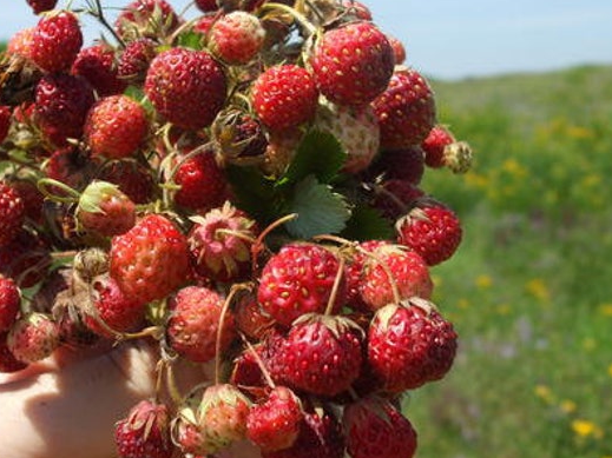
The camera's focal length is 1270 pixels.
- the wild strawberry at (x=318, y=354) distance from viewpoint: 201 mm.
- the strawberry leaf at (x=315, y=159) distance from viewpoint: 224 mm.
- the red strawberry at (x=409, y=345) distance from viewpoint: 203 mm.
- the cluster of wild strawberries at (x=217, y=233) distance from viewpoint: 219 mm.
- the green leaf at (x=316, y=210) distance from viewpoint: 227 mm.
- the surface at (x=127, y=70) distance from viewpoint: 242 mm.
